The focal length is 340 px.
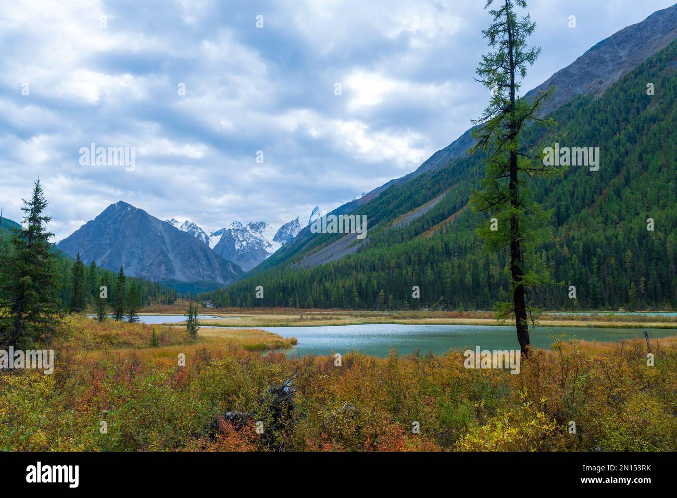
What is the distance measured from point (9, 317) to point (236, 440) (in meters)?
18.2

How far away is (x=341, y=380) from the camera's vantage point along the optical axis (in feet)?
36.9

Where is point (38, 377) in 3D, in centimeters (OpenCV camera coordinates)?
(-822, 351, 931)

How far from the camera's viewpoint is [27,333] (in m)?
17.1

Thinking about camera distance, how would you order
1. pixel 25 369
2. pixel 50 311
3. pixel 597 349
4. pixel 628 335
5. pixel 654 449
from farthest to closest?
pixel 628 335, pixel 597 349, pixel 50 311, pixel 25 369, pixel 654 449

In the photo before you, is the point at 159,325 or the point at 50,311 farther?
the point at 159,325

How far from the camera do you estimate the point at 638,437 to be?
6371mm

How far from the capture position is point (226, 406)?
30.5ft

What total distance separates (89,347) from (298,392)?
82.6ft

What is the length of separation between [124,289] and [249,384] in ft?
181

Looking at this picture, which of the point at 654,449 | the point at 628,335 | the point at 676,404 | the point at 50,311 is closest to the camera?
the point at 654,449

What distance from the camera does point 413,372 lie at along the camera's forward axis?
38.8 ft

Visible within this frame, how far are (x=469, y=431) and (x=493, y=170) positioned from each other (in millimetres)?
10883

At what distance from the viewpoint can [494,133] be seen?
1463 cm

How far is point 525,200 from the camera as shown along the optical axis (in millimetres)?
13852

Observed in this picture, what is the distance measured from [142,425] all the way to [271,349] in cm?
2997

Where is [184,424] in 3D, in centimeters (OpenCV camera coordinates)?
(-316, 361, 696)

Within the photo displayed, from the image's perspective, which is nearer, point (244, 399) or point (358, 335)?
point (244, 399)

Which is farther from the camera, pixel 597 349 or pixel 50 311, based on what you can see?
pixel 597 349

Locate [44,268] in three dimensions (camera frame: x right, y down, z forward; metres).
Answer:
(-15.24, 1.00, 17.61)

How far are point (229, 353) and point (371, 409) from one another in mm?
12343

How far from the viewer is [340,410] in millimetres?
7711
